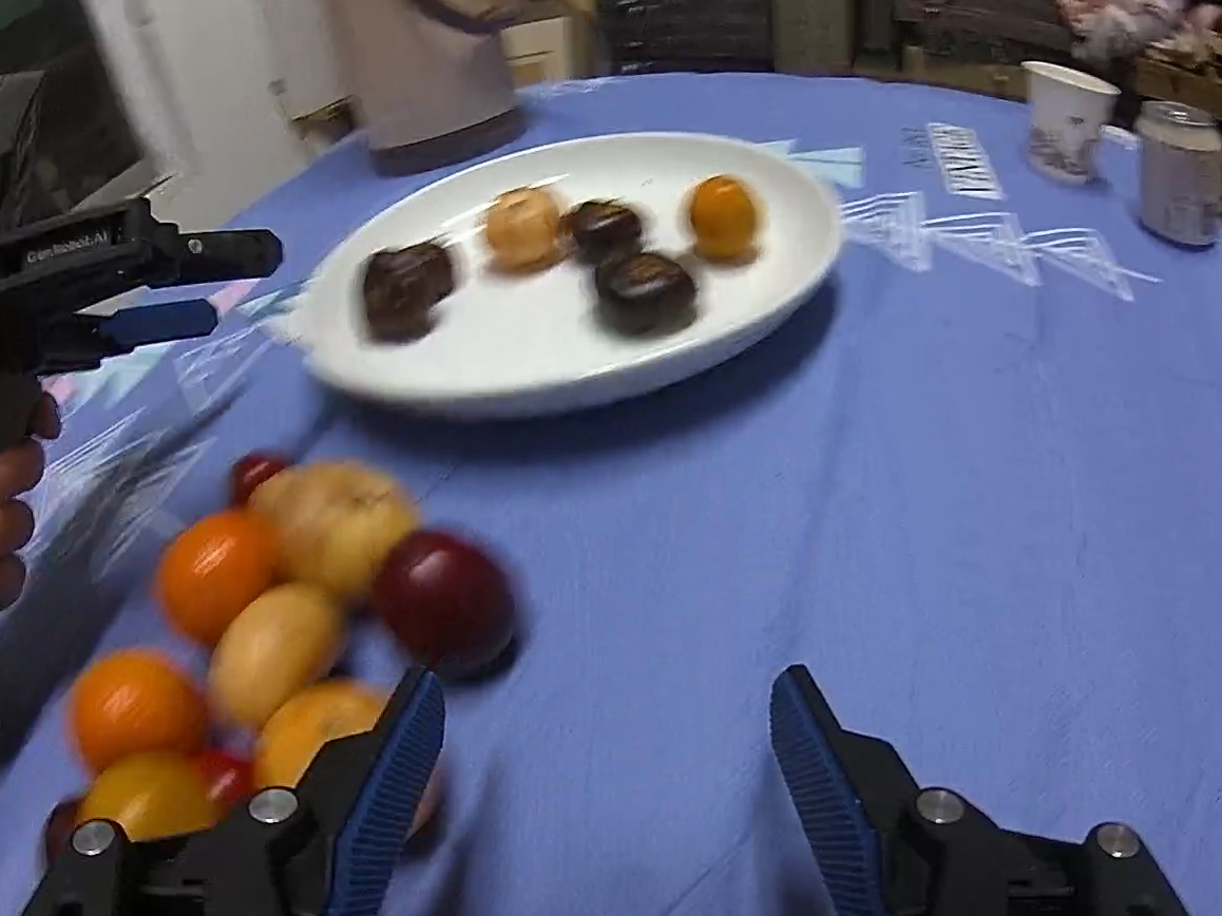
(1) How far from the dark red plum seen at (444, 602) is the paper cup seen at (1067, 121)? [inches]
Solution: about 19.6 inches
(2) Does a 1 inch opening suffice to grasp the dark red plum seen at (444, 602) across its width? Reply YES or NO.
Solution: NO
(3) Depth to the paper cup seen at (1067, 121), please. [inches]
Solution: about 12.0 inches
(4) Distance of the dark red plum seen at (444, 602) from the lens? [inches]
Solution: about 6.1 inches
